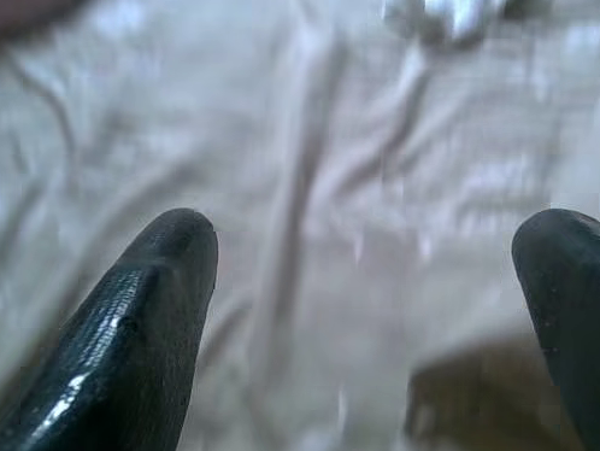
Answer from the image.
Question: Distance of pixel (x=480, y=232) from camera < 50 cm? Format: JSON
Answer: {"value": true}

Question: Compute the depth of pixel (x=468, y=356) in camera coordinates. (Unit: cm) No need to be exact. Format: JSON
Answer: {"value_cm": 28}

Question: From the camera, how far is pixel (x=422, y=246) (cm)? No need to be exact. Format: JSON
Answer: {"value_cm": 40}

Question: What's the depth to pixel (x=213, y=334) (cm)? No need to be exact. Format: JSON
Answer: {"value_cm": 37}

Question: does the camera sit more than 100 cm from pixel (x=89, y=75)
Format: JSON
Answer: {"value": false}

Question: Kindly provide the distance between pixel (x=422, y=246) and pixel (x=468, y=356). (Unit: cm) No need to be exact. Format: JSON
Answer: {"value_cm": 13}

